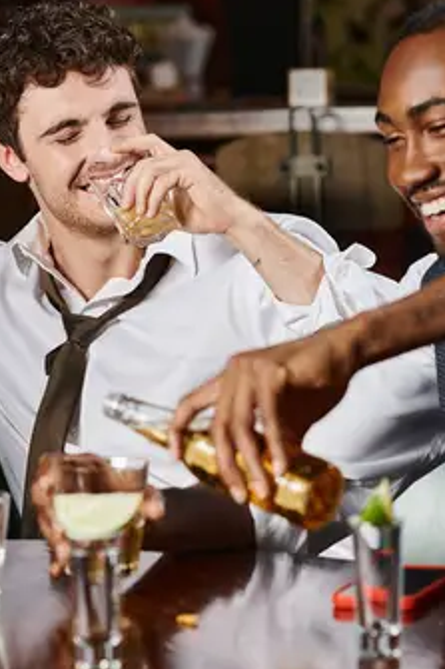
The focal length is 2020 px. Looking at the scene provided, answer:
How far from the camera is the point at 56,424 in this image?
2811mm

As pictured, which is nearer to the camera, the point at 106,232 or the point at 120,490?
the point at 120,490

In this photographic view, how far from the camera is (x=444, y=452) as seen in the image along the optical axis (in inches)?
104

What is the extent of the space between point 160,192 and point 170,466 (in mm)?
373

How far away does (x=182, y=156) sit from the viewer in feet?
9.19

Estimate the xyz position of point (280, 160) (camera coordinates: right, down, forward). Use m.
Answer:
(0.15, -0.46, 5.31)

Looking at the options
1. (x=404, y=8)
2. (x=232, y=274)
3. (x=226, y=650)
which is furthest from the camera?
(x=404, y=8)

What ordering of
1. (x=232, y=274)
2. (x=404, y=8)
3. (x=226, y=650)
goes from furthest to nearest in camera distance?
(x=404, y=8) → (x=232, y=274) → (x=226, y=650)

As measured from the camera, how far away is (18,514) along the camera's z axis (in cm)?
298

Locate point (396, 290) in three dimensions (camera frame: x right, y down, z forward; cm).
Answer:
(24, -6, 276)

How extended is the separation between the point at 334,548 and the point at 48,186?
69 cm

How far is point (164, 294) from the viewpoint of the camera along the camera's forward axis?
290cm

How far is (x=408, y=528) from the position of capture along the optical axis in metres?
2.80

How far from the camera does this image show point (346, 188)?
17.4ft

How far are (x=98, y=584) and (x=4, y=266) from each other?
1.31 metres

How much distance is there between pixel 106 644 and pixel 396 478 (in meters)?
0.93

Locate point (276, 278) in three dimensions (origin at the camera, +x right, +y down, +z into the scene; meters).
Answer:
(0.07, -0.08, 2.79)

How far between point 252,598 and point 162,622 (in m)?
0.12

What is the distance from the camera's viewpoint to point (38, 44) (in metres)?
2.95

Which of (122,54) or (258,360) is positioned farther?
(122,54)

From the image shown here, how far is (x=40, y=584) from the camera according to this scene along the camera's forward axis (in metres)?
2.09

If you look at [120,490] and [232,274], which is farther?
[232,274]

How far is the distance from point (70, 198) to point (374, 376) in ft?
2.17
